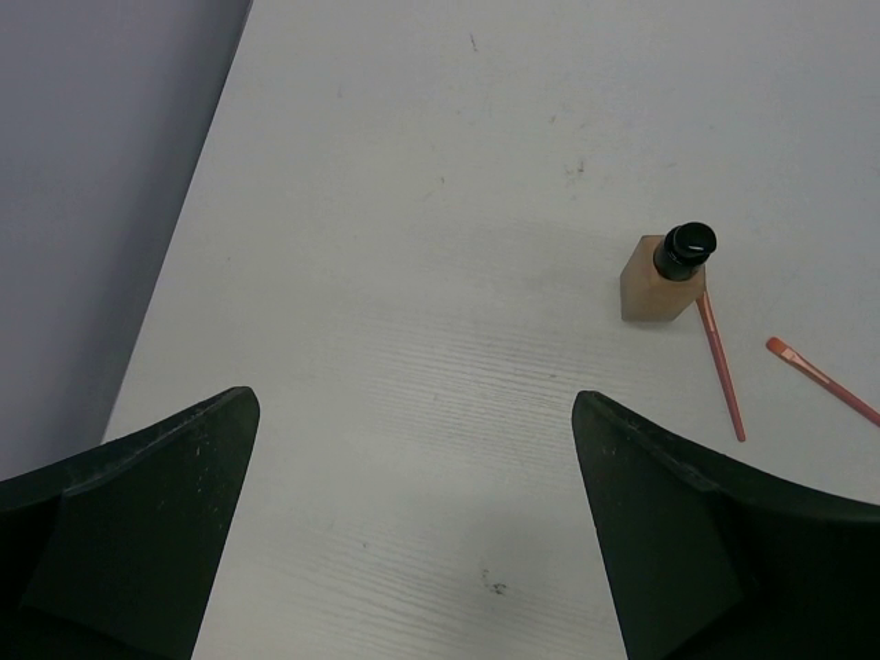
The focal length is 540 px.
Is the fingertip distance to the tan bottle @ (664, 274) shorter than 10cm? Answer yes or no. No.
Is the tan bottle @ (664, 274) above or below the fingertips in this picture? Above.
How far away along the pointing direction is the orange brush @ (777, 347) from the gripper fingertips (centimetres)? 11.8cm.
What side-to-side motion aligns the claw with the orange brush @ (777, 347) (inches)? Right 8.3in.
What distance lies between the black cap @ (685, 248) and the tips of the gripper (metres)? 0.167m.
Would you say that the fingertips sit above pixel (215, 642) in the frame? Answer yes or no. Yes.
